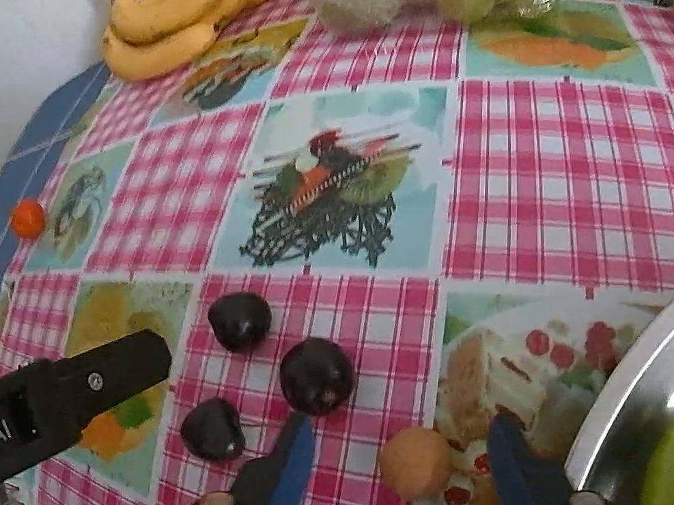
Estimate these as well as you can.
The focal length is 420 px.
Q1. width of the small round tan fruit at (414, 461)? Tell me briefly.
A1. 2.5 cm wide.

